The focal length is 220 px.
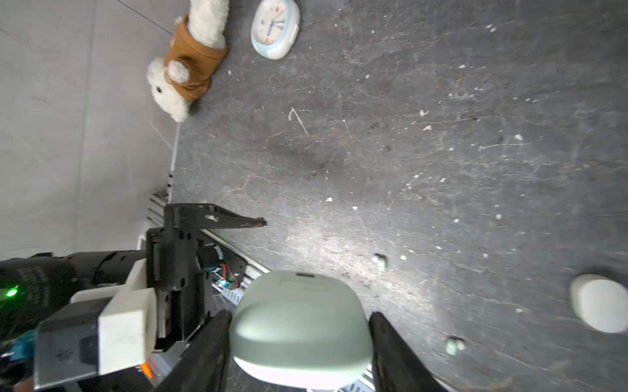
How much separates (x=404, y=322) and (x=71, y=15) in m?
0.85

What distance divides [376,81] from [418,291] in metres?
0.34

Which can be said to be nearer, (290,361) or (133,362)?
(290,361)

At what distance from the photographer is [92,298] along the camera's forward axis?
0.14m

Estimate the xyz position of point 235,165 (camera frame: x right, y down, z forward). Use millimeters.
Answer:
(-158, -72, 538)

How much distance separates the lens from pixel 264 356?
0.299 ft

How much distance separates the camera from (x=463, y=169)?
332 millimetres

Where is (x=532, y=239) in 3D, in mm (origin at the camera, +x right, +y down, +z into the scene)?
(319, 55, 301)

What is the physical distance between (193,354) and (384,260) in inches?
14.33

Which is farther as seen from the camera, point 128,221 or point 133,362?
point 128,221

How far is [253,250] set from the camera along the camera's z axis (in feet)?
1.72

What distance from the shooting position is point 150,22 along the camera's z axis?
1.823ft

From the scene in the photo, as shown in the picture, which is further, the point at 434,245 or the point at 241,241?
the point at 241,241

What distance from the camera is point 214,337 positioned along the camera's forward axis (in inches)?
3.09

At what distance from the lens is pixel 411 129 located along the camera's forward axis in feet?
1.19

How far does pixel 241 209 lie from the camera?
1.758 feet

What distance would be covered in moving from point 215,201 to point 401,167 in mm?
447
